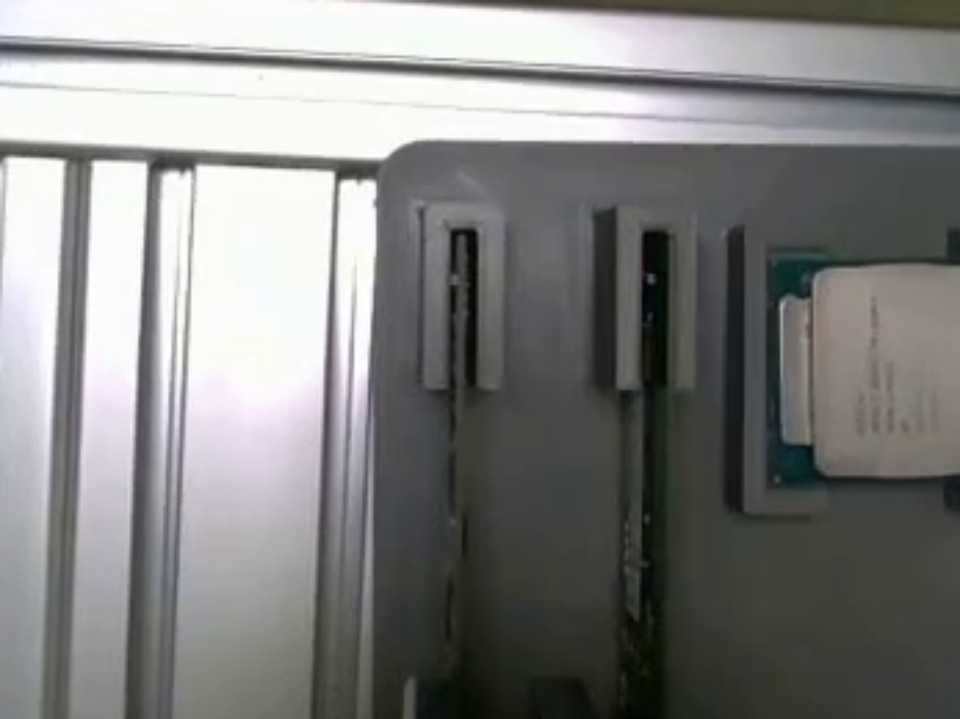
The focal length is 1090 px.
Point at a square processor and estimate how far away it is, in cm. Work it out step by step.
Pixel: (894, 358)
Endpoints: (900, 264), (900, 479)
Apparent size = 479 - 264 = 215 px
Physical size ≈ 4.2 cm
Distance from the camera = focal length × physical size / apparent size = 1090 × 4.2 / 215 = 21.3 cm
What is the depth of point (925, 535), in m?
0.23
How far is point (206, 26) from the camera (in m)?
0.23
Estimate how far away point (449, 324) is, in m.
0.21
